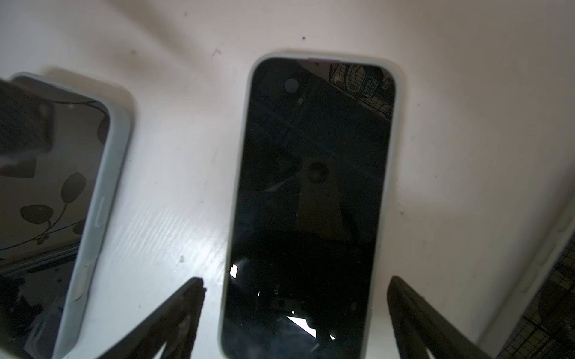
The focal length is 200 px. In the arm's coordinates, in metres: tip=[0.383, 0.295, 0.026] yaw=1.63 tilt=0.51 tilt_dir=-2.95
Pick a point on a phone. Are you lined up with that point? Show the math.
Phone: pixel (320, 106)
Spot straight below the gripper: (294, 276)
Error right in the picture ≈ 0.015 m
Error up in the picture ≈ 0.083 m
Picture right, in the arm's axes = (cos(yaw), sin(yaw)) = (cos(1.63), sin(1.63)) = (-0.059, 0.998)
Picture up, in the arm's axes = (-sin(yaw), cos(yaw)) = (-0.998, -0.059)
Move = error right × picture right + error up × picture up = 0.015 × (-0.059, 0.998) + 0.083 × (-0.998, -0.059) = (-0.084, 0.010) m
Goal = tip + move = (0.383, 0.295) + (-0.084, 0.010) = (0.299, 0.305) m
Length of the move = √((-0.084)² + 0.010²) = 0.085 m
Lined up (within 0.02 m)? 0.085 ≥ 0.02, so no
